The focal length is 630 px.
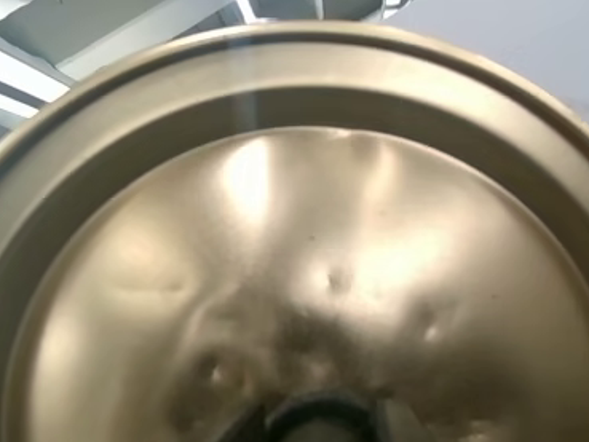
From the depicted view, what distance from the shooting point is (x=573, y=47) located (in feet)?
1.306

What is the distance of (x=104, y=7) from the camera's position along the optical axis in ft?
9.386

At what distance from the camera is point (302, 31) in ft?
0.516

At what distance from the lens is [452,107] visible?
0.151 metres

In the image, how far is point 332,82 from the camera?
155mm

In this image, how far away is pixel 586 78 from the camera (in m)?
0.393
